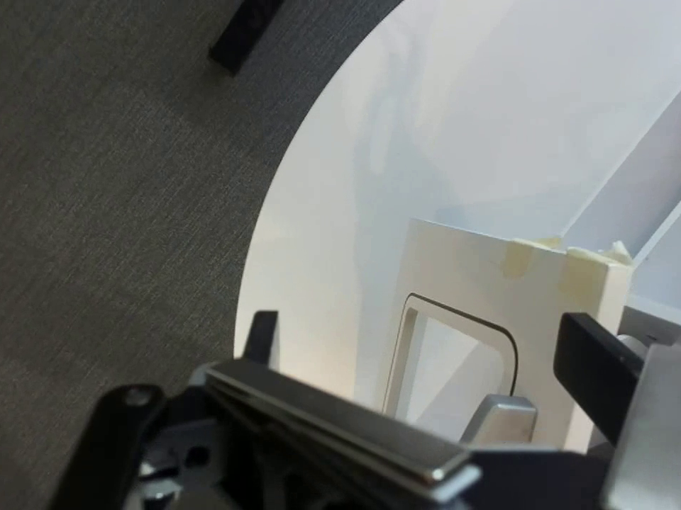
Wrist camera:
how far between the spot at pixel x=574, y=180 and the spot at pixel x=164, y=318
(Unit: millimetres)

Close to 1005 millimetres.

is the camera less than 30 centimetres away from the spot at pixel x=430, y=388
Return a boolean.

false

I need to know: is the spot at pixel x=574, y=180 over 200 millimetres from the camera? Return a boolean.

true

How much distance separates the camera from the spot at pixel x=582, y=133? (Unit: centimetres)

About 52.9 centimetres from the camera.

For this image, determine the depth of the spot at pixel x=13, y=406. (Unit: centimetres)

Its depth is about 125.8 centimetres.

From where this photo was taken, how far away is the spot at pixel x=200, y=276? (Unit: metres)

Around 1.244 metres.

